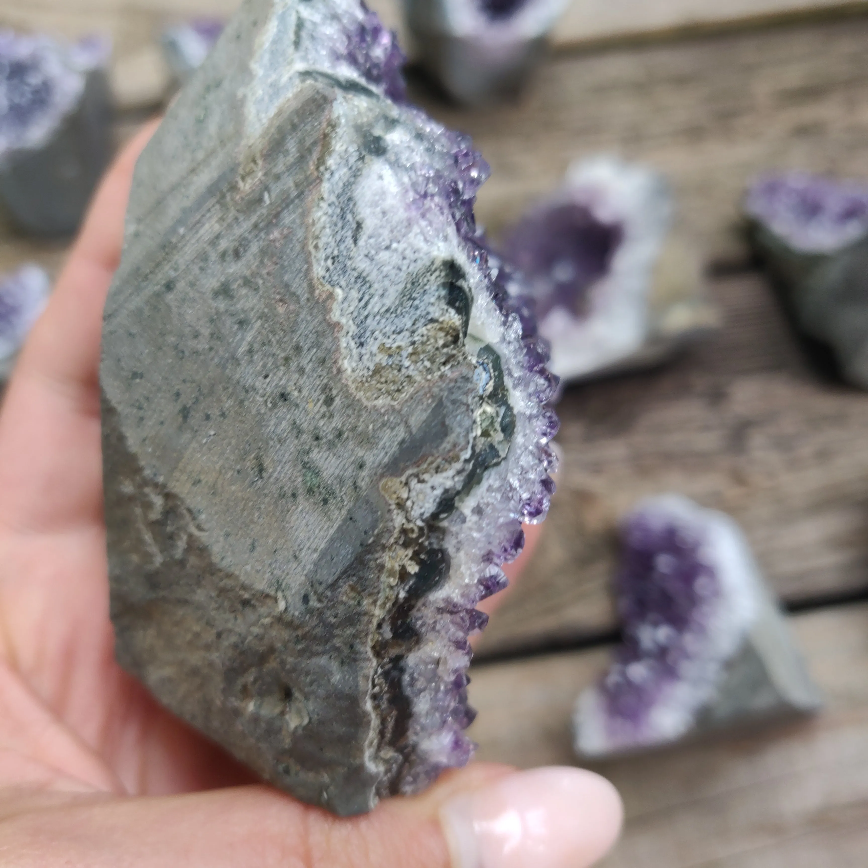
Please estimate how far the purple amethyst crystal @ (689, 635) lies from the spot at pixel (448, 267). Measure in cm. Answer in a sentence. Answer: The straight-line distance between the purple amethyst crystal @ (689, 635) and the spot at pixel (448, 267) is 19.2 centimeters.
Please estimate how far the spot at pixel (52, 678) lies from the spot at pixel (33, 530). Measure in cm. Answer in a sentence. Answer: The straight-line distance between the spot at pixel (52, 678) and the spot at pixel (33, 530) is 4.5 centimeters.
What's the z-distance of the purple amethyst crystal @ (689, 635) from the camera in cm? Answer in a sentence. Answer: The z-distance from the camera to the purple amethyst crystal @ (689, 635) is 40.0 centimeters.
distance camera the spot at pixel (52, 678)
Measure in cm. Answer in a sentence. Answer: The spot at pixel (52, 678) has a depth from the camera of 32.9 centimeters.
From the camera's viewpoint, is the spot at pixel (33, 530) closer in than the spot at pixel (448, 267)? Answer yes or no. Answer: no
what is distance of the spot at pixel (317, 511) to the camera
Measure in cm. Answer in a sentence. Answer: Looking through the camera, the spot at pixel (317, 511) is about 26.7 centimeters away.
